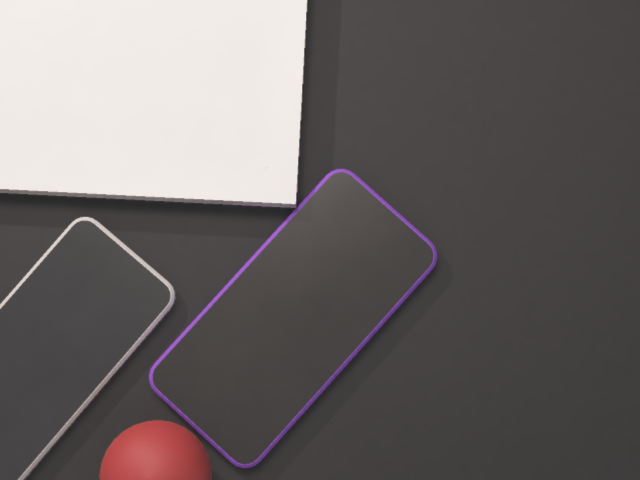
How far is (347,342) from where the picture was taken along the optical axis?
0.635m

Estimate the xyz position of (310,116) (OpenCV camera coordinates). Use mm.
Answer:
(-5, -68, 657)

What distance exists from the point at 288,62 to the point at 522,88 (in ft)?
0.427

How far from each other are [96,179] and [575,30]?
27.8 centimetres

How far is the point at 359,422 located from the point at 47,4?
0.944ft

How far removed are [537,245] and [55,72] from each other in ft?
0.924

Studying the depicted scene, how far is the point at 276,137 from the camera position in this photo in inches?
25.70

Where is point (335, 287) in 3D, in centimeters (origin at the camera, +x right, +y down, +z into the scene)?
(0.8, 2.5, 63.8)

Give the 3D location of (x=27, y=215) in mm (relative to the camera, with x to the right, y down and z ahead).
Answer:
(-160, -13, 651)

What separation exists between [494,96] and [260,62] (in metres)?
0.131

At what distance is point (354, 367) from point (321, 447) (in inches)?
1.82

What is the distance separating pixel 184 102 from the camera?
0.655m

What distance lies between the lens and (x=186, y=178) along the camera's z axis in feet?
2.134

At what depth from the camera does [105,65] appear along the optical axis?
0.658 meters

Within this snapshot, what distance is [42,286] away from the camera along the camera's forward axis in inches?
25.14

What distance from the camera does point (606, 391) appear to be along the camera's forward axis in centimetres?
63.9

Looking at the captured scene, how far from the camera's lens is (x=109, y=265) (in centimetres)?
64.0

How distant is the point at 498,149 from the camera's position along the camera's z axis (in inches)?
25.77
